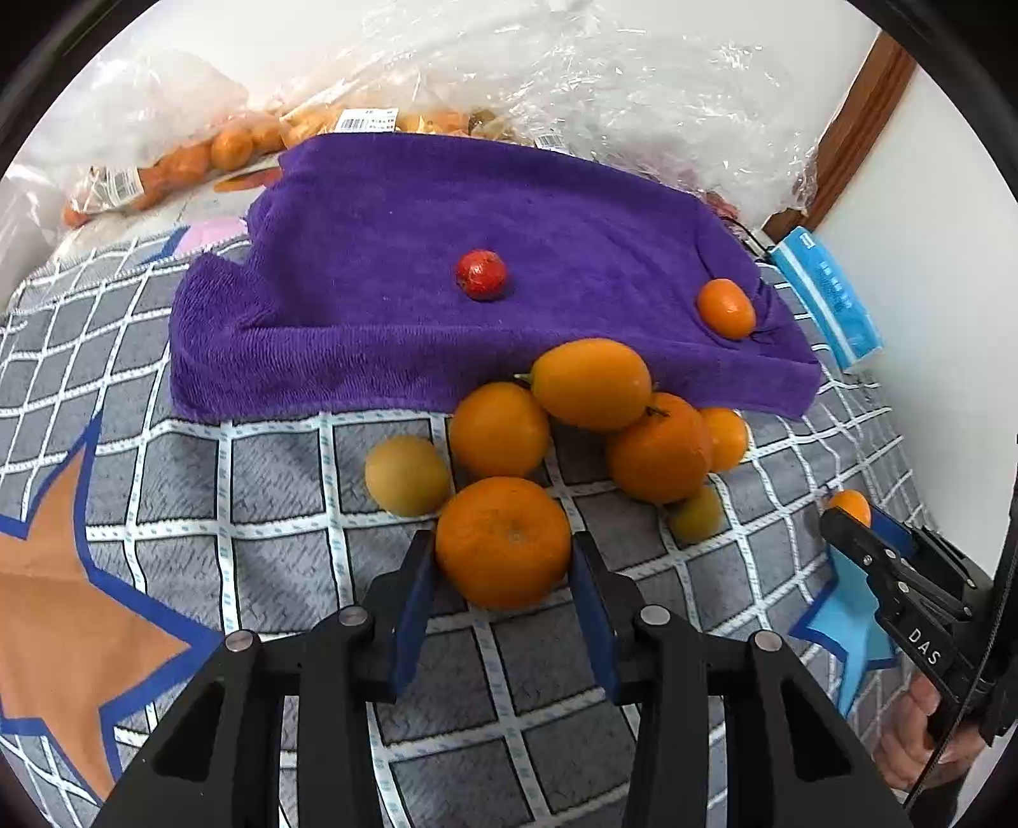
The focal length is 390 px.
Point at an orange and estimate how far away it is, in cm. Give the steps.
Position in the image: (503, 541)
Endpoints: (461, 490), (546, 593)
Size in the image = √((546 - 461)² + (593 - 490)²) = 134 px
Real size ≈ 3.8 cm
Depth = focal length · real size / size in the image = 390 · 3.8 / 134 = 11.1 cm
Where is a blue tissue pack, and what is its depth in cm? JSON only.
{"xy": [800, 256], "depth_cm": 28.8}
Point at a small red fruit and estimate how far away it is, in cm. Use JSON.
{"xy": [482, 277], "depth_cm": 16.6}
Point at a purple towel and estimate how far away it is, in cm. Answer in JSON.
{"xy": [344, 311], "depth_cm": 15.6}
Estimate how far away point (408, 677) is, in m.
0.07
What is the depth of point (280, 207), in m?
0.14
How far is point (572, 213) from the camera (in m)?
0.25
